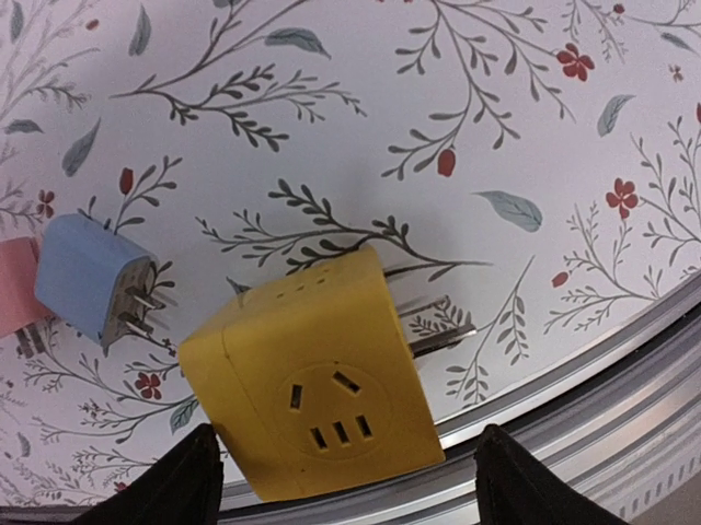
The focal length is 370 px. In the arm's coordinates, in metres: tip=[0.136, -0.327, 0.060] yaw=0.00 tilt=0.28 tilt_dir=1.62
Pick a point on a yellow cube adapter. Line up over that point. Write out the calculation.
Yellow cube adapter: pixel (300, 372)
Where the gripper would land: (348, 449)
Offset right in the image ≈ -0.012 m
Offset up in the image ≈ 0.025 m
Image right, in the arm's axes = (cos(yaw), sin(yaw)) = (cos(0.00), sin(0.00)) = (1.000, 0.000)
Image up, in the arm's axes = (-sin(yaw), cos(yaw)) = (0.000, 1.000)
Move = offset right × image right + offset up × image up = -0.012 × (1.000, 0.000) + 0.025 × (0.000, 1.000) = (-0.012, 0.025) m
Goal = tip + move = (0.136, -0.327) + (-0.012, 0.025) = (0.124, -0.302) m
Distance to move = √((-0.012)² + 0.025²) = 0.028 m
Lined up before the move (within 0.02 m)? 0.028 ≥ 0.02, so no
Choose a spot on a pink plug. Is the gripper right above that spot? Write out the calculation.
Pink plug: pixel (23, 263)
Where the gripper would land: (348, 449)
Offset right in the image ≈ -0.157 m
Offset up in the image ≈ 0.043 m
Image right, in the arm's axes = (cos(yaw), sin(yaw)) = (cos(0.00), sin(0.00)) = (1.000, 0.000)
Image up, in the arm's axes = (-sin(yaw), cos(yaw)) = (0.000, 1.000)
Move = offset right × image right + offset up × image up = -0.157 × (1.000, 0.000) + 0.043 × (0.000, 1.000) = (-0.157, 0.043) m
Goal = tip + move = (0.136, -0.327) + (-0.157, 0.043) = (-0.021, -0.284) m
Distance to move = √((-0.157)² + 0.043²) = 0.163 m
Lined up (within 0.02 m)? 0.163 ≥ 0.02, so no
